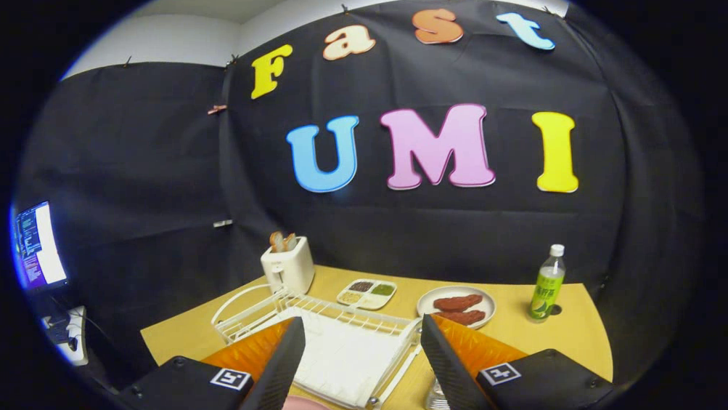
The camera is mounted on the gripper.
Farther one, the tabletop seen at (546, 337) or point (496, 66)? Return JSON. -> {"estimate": "point (496, 66)"}
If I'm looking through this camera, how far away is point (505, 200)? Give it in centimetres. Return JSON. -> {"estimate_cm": 65.3}
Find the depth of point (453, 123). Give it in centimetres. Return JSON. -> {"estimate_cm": 68.5}
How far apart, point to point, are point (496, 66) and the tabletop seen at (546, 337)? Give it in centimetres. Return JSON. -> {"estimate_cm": 91.1}
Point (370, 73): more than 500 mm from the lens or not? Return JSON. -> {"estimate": true}
